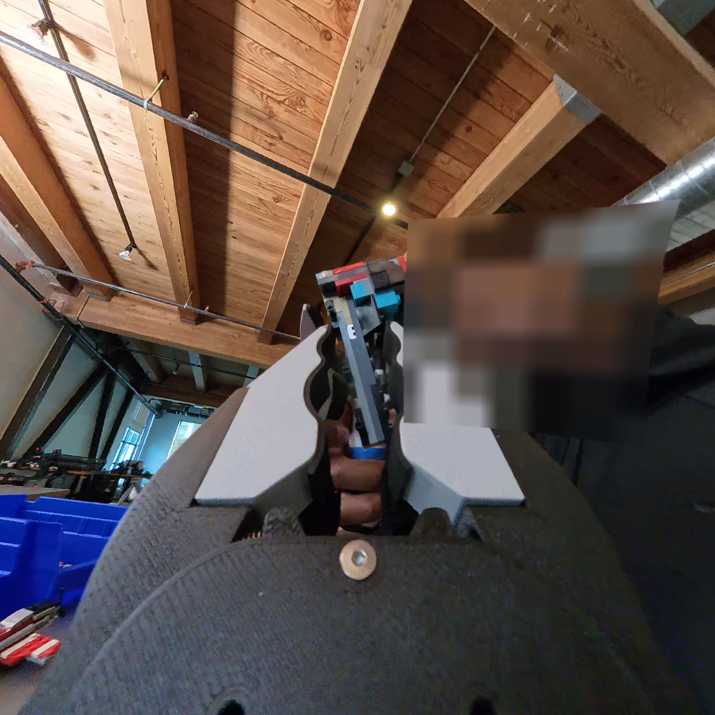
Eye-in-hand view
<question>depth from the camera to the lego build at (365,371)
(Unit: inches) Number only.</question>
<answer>5.4</answer>
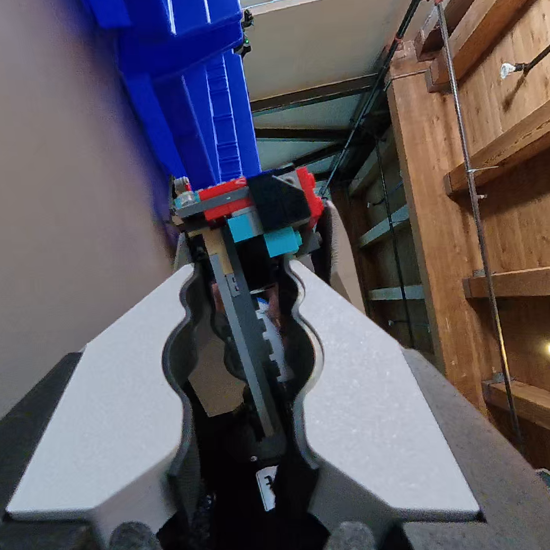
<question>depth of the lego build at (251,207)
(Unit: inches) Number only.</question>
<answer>5.4</answer>
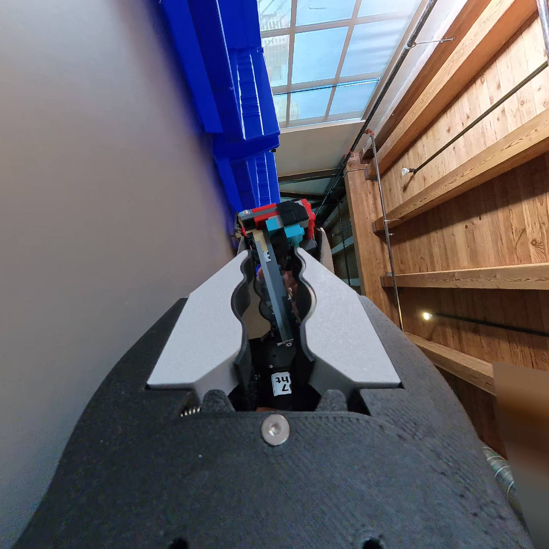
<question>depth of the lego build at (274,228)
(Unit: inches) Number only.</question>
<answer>5.4</answer>
